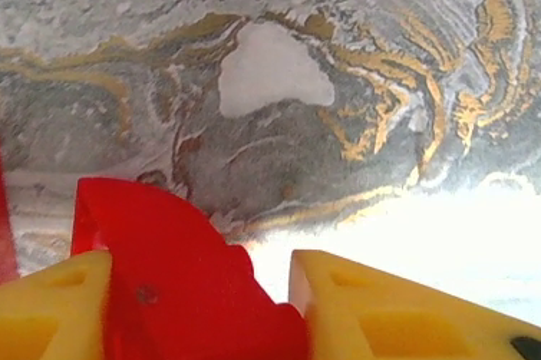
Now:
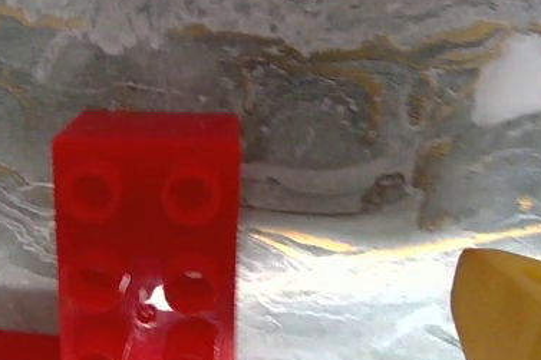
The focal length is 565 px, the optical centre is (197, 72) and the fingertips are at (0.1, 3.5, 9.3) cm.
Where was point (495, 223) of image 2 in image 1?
[262, 212]
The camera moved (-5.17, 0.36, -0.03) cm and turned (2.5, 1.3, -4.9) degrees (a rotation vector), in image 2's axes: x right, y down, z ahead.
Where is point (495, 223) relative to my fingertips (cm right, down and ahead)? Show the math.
Same point in image 1: (262, 212)
Lens distortion: small
Without the rotation = (262, 212) rotated by (-2.5, -1.3, 4.9) degrees = (236, 243)
Parallax in x = 236 − 495 = -259 px
Pixels from centre = 236 − 197 = 39 px
Depth = (focal length × move right − pixels from centre × move ahead) / parallax = (565 × (-5.17) − 39 × (-0.03)) / (-259) = (-2921.05 − (-1.17)) / (-259) = -2919.88 / (-259) = 11.3 cm
Right of the camera = (x − centre x) × depth / focal length = (495 − 197) × 11.3 / 565 = 6.0 cm
Down from the camera = (y − centre y) × depth / focal length = (223 − 72) × 11.3 / 565 = 3.0 cm
Offset = (right, down, depth) − fingertips = (6.0, 3.0, 11.3) − (0.1, 3.5, 9.3) = (5.9, -0.5, 2.0) cm
Between the fingers? no
